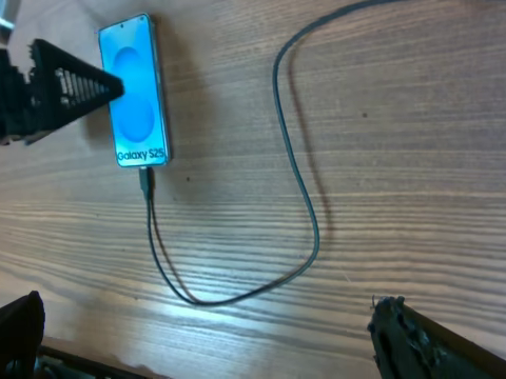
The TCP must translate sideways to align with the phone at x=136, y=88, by 7 centimetres left.
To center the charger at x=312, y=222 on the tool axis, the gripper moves 9 centimetres right and 8 centimetres down.
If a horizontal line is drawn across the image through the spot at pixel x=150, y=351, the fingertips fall above it.
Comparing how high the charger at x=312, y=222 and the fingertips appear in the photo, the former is higher.
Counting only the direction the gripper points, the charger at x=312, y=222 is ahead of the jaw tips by 18 centimetres.
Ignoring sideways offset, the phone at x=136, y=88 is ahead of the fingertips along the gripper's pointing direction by 28 centimetres.
